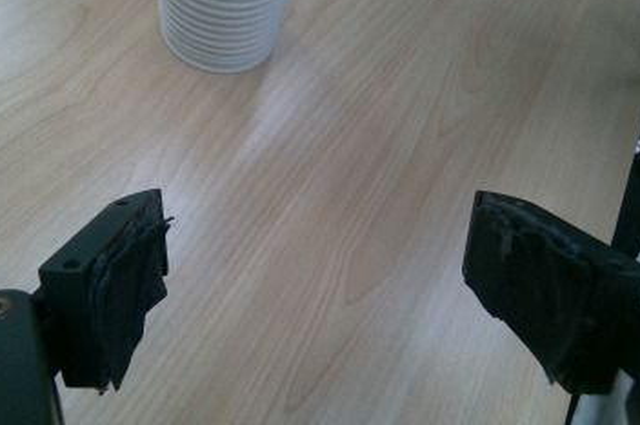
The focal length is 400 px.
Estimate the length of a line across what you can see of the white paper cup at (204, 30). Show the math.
Real size ≈ 6.7 cm
Edge pixels: (162, 30), (279, 30)
Size in the image = 279 − 162 = 117 px
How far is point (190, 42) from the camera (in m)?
0.219
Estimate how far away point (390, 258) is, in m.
0.214
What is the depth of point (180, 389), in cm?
17.2
